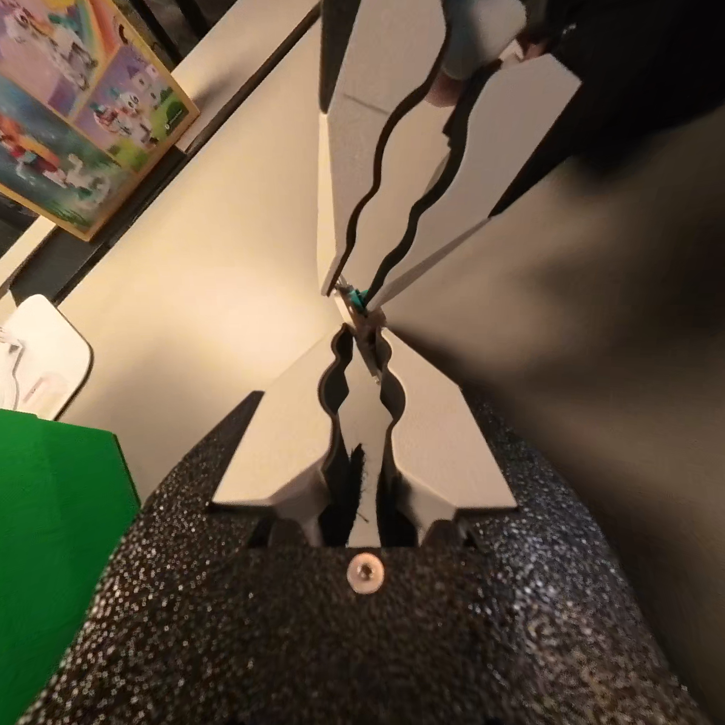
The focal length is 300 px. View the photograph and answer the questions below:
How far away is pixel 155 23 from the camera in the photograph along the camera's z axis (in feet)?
5.59

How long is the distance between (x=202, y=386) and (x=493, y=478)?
0.714 ft

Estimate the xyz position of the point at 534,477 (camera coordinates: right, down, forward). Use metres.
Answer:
(0.039, 0.026, 0.070)

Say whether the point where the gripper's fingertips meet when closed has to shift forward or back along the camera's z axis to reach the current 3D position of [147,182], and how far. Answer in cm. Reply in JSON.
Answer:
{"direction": "forward", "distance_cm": 18.4}

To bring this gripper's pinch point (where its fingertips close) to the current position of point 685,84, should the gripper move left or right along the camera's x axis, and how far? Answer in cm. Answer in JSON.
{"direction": "right", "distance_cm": 17.1}

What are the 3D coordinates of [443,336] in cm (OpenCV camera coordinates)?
(4.8, -1.6, 18.1)

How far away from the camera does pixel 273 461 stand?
7.3 centimetres

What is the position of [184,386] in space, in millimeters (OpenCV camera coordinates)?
(-136, 19, 233)

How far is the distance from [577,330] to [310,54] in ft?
1.22

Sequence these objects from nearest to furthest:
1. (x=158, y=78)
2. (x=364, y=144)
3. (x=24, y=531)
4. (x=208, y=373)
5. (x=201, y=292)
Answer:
(x=364, y=144) < (x=24, y=531) < (x=208, y=373) < (x=201, y=292) < (x=158, y=78)

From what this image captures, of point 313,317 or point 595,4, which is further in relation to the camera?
point 313,317

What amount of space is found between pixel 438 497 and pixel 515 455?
0.079 feet

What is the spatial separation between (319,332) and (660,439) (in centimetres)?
18.7

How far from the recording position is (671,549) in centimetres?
12.4

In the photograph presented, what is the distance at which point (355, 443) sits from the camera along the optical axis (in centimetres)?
17.8

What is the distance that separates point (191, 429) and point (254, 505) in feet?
0.61

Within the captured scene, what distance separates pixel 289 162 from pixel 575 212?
0.23 m

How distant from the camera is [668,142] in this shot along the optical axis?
6.81 inches

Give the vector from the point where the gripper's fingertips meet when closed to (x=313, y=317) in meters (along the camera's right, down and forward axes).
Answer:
(-0.034, -0.016, 0.062)

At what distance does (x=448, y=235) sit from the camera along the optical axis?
0.373 feet

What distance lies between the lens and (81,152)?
293 millimetres

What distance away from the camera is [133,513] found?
0.20 meters

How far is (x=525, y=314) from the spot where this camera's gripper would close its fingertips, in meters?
0.09

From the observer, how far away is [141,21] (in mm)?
2202

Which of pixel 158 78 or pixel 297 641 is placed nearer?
pixel 297 641

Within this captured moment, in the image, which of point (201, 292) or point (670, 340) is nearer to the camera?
point (670, 340)

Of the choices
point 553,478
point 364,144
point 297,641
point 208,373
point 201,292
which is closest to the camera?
point 297,641
